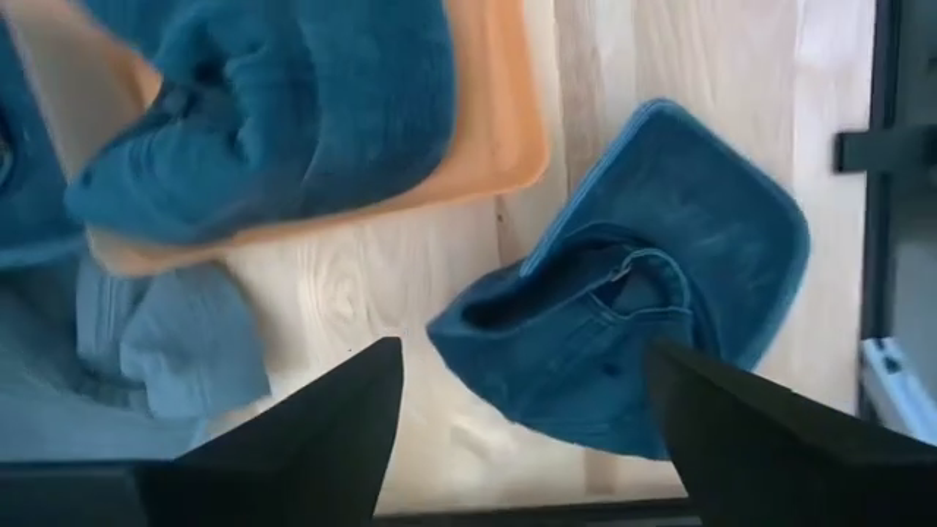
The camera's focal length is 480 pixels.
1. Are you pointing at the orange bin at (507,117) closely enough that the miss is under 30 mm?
no
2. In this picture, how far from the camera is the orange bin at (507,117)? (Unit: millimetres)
294 mm
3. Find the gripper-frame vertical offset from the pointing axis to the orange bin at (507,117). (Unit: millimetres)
up by 43 mm
